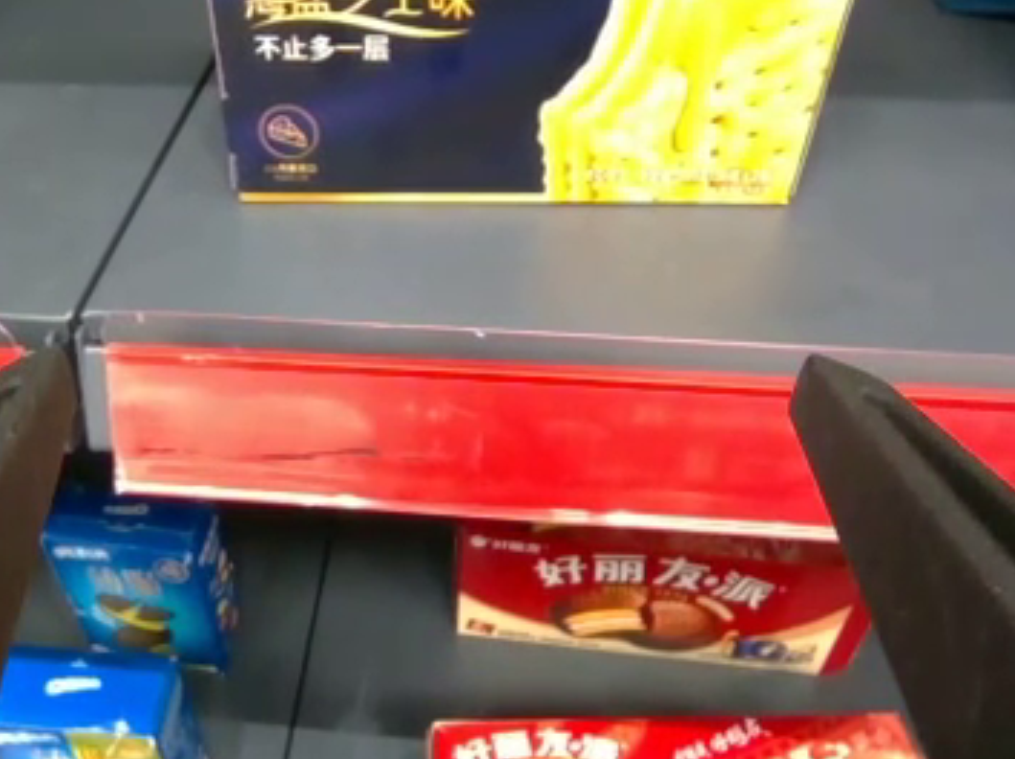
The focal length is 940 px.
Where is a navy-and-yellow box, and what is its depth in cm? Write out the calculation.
Location: (495, 47)
Edges: (217, 48), (835, 48)
Size in the image = 835 - 217 = 618 px
Real size ~ 18.6 cm
Depth = focal length * real size / size in the image = 940 * 18.6 / 618 = 28.3 cm
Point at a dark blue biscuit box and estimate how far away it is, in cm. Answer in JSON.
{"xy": [93, 728], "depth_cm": 50.7}
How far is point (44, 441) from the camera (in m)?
0.111
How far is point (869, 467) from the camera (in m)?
0.105
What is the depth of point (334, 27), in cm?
27.2
